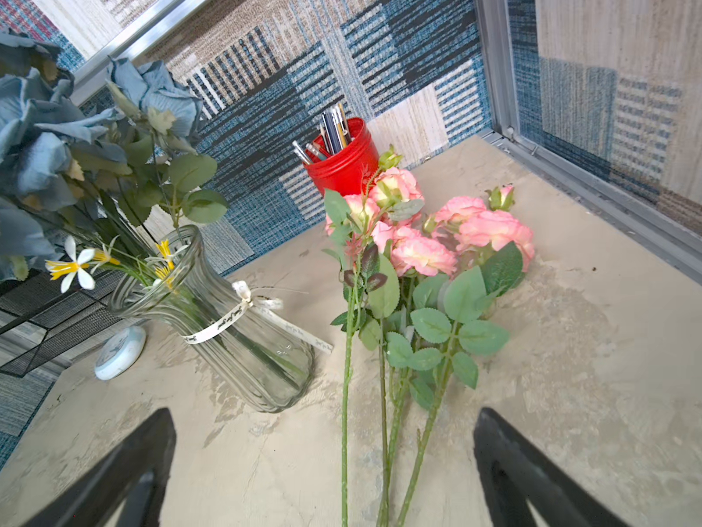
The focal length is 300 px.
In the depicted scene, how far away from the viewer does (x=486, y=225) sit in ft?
1.021

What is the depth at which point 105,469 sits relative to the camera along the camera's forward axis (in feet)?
0.220

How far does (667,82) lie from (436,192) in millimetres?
263

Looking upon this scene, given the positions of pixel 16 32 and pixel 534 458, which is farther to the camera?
pixel 16 32

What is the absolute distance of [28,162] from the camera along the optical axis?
176 millimetres

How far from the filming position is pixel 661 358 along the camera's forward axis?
24.5cm

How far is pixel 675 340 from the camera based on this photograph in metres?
0.249

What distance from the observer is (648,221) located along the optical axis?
1.127ft

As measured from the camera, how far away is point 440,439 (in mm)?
274

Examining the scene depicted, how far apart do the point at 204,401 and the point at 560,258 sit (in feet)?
1.630

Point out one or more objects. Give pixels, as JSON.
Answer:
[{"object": "clear ribbed vase", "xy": [237, 329]}]

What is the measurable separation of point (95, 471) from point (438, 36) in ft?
1.996

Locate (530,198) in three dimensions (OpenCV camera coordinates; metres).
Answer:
(0.237, -0.080, 0.405)

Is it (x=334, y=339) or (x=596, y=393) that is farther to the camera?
(x=334, y=339)

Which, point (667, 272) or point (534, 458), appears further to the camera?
point (667, 272)

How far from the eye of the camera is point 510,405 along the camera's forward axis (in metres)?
0.268

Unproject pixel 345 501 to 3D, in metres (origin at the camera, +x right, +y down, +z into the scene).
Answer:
(-0.005, 0.189, 0.254)

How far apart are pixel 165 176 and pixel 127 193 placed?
0.039 metres
